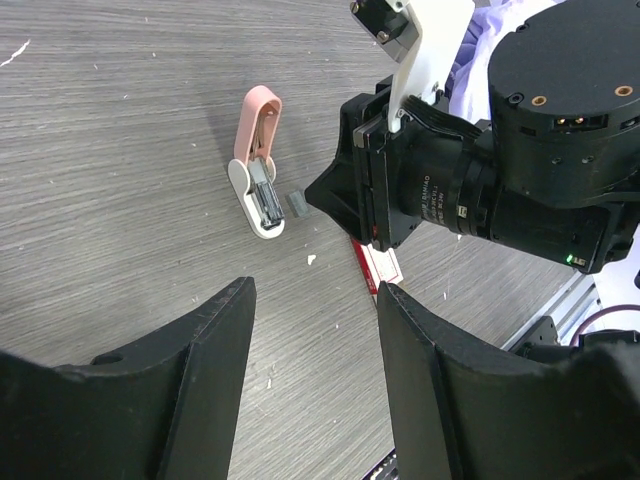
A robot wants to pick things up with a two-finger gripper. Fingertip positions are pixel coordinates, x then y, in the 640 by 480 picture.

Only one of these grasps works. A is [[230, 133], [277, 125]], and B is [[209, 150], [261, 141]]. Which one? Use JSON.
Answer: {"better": "A", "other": "slips"}

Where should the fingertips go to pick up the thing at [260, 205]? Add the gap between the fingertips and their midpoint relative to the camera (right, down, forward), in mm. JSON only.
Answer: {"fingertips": [[224, 145], [286, 125]], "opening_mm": 56, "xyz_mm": [-44, -75, 276]}

